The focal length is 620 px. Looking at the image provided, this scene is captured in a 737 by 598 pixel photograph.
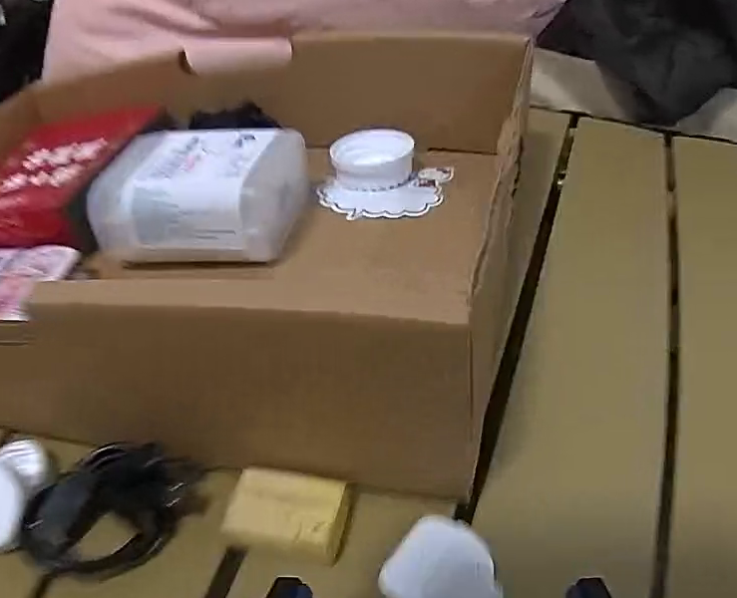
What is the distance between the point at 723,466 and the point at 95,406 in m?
0.195

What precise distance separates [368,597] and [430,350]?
71 mm

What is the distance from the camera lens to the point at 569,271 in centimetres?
23.7

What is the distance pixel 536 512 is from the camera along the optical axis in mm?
158

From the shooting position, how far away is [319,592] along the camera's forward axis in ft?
0.486

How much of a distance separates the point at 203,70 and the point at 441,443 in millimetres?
264

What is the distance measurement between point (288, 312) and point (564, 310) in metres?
0.129

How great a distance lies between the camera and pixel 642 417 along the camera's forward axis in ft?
0.587

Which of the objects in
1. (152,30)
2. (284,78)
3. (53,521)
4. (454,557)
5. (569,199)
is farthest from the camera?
(152,30)

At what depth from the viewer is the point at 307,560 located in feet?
0.510

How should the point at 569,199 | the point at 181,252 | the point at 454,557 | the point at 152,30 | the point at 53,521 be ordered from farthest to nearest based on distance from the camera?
1. the point at 152,30
2. the point at 569,199
3. the point at 181,252
4. the point at 53,521
5. the point at 454,557

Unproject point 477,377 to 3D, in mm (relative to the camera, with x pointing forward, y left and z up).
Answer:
(134, -24, -17)

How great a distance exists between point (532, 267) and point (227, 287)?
0.483ft

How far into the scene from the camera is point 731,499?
152 millimetres

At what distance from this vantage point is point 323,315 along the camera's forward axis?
0.125 meters

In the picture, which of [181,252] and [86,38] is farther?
[86,38]

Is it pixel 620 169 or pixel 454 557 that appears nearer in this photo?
pixel 454 557

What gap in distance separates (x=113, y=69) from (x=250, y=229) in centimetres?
17.9

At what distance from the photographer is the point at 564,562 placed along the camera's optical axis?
14.6 centimetres

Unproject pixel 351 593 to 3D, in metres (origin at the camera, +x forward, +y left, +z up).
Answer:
(0.147, 0.006, -0.076)

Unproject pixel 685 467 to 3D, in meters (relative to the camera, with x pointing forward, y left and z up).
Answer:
(0.163, -0.096, -0.048)

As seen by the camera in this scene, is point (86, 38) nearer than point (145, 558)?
No

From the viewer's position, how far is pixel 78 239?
27.3 cm
